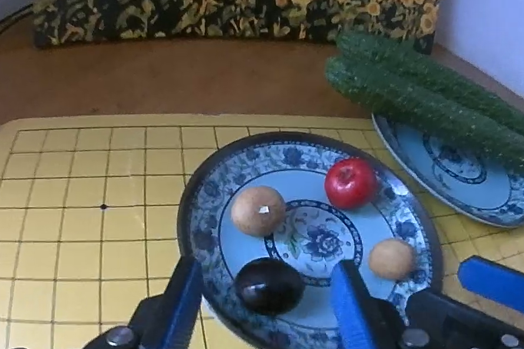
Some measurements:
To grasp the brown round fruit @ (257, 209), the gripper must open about 2.6 cm.
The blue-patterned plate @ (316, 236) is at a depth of 19.5 cm.
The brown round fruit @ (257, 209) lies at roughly 17.2 cm from the camera.
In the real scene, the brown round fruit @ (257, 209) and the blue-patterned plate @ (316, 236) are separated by 4.3 cm, point to point.
